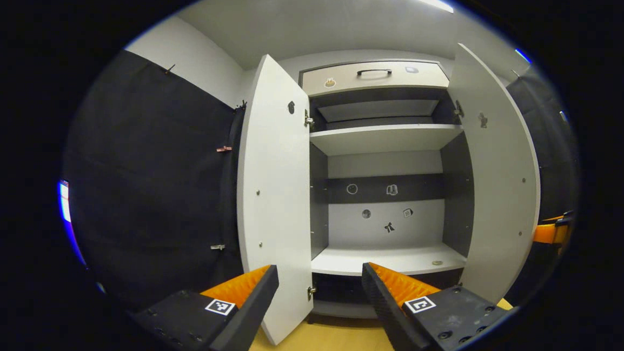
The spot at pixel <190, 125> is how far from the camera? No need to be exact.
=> Looks like 32 in.
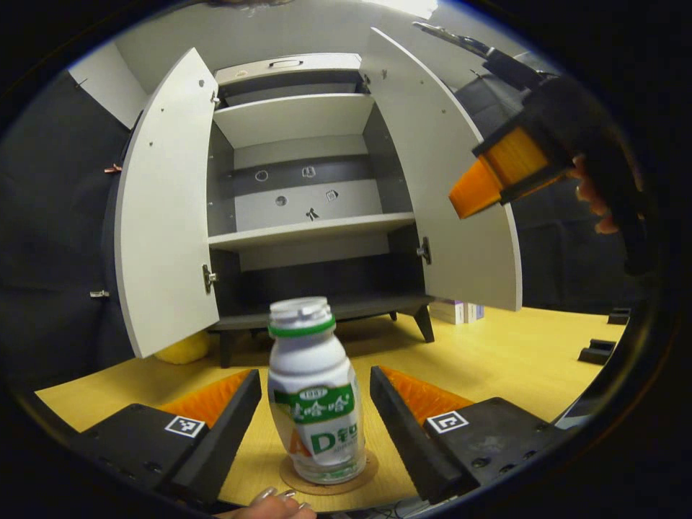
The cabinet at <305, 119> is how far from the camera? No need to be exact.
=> Looks like 24 in.
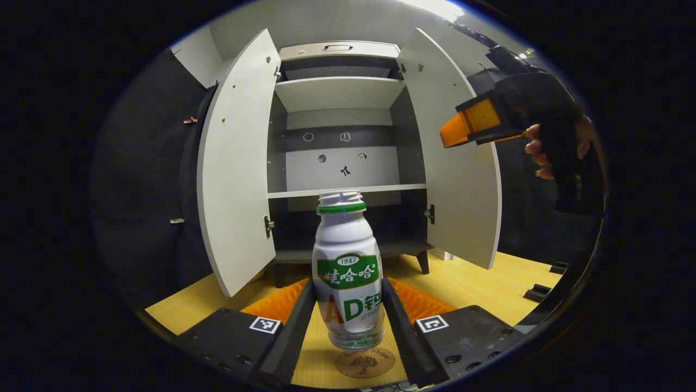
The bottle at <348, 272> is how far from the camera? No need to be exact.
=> Looks like 4 in.
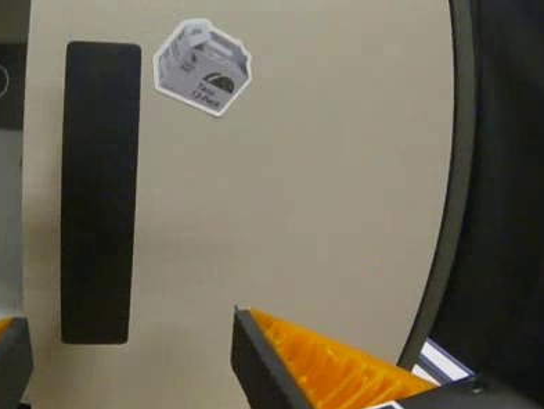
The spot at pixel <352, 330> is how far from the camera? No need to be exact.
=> Looks like 11 in.
